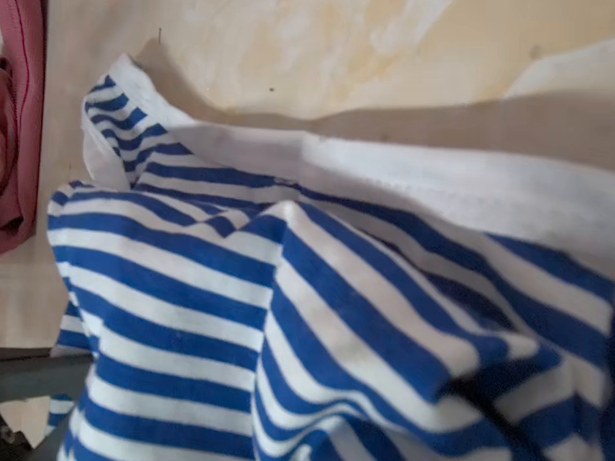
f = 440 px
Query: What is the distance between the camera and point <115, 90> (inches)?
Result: 8.1
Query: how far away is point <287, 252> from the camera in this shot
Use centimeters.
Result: 9.2
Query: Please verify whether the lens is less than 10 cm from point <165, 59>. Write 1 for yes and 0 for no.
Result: 0
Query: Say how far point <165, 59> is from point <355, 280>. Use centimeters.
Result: 15.9
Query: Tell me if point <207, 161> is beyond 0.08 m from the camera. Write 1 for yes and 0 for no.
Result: 1
